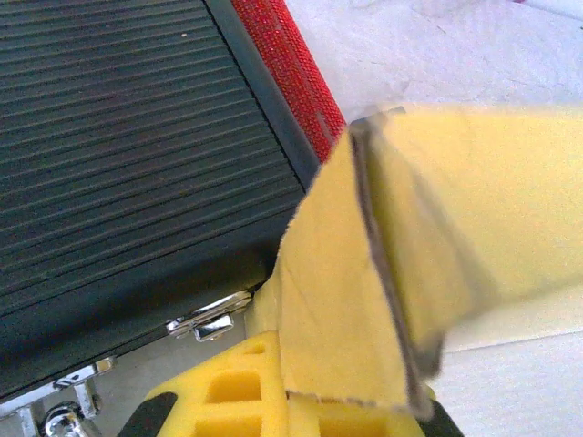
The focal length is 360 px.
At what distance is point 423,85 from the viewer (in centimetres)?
23.5

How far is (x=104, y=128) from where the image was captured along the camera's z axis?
4.11 inches

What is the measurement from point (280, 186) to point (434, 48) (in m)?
0.21

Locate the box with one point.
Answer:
(455,209)

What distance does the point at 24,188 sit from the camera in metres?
0.09

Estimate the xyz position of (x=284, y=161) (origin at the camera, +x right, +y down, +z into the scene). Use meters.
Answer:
(-0.001, -0.018, 0.113)

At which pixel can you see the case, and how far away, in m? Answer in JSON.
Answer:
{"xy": [119, 137], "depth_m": 0.105}

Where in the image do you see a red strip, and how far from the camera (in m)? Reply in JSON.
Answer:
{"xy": [291, 64], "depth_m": 0.165}

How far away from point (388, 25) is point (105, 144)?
0.736 ft

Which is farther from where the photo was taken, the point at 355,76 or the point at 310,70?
the point at 355,76

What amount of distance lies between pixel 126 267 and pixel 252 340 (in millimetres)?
38

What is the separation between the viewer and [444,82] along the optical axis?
0.24 metres

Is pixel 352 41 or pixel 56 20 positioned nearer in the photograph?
pixel 56 20

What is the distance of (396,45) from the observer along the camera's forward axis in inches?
9.59

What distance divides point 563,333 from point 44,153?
244 millimetres

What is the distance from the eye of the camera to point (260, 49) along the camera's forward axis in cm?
16.5

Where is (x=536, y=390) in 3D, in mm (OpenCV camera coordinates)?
(121, 83, 172)

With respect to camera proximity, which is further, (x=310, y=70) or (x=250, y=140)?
(x=310, y=70)

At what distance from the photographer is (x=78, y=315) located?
0.285 ft

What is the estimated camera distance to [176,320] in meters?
0.10
